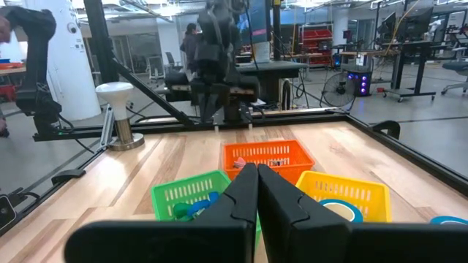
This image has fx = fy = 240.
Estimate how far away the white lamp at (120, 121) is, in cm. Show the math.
Physical size: about 18.1 cm
Edge pixels: (113, 82), (126, 149)
Size in pixels = sqrt((126 - 113)^2 + (149 - 82)^2) = 68 px
Distance from the camera = focal length * physical size / size in pixels = 240 * 18.1 / 68 = 63.9 cm
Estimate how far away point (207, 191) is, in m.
0.38
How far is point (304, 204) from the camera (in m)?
0.07
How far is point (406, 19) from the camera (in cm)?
329.6
